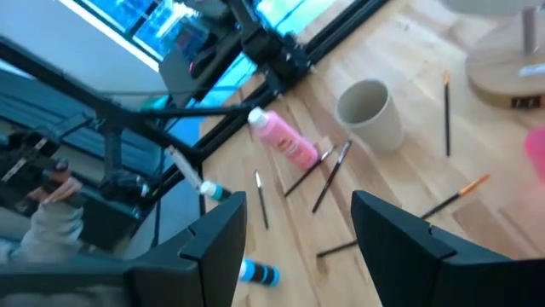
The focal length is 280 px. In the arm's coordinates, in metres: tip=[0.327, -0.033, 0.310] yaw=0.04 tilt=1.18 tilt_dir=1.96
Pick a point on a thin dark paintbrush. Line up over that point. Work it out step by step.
Thin dark paintbrush: at (478, 182)
Spot straight below the gripper: below the image
Error right in the image ≈ 0.063 m
Error up in the image ≈ 0.143 m
Image right, in the arm's axes = (cos(yaw), sin(yaw)) = (cos(0.04), sin(0.04)) = (0.999, 0.040)
Image up, in the arm's axes = (-sin(yaw), cos(yaw)) = (-0.040, 0.999)
Move = error right · image right + error up · image up = 0.063 · (0.999, 0.040) + 0.143 · (-0.040, 0.999) = (0.057, 0.145) m
Target = tip + move = (0.327, -0.033) + (0.057, 0.145) = (0.384, 0.112) m
Length of the move = √(0.057² + 0.145²) = 0.156 m
Lined up already (within 0.02 m)? 0.156 ≥ 0.02, so no
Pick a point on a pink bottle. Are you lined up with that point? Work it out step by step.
Pink bottle: at (269, 126)
Spot straight below the gripper: below the image
Error right in the image ≈ -0.165 m
Error up in the image ≈ 0.273 m
Image right, in the arm's axes = (cos(yaw), sin(yaw)) = (cos(0.04), sin(0.04)) = (0.999, 0.040)
Image up, in the arm's axes = (-sin(yaw), cos(yaw)) = (-0.040, 0.999)
Move = error right · image right + error up · image up = -0.165 · (0.999, 0.040) + 0.273 · (-0.040, 0.999) = (-0.176, 0.266) m
Target = tip + move = (0.327, -0.033) + (-0.176, 0.266) = (0.151, 0.233) m
Length of the move = √((-0.176)² + 0.266²) = 0.319 m
Lined up (within 0.02 m)? 0.319 ≥ 0.02, so no
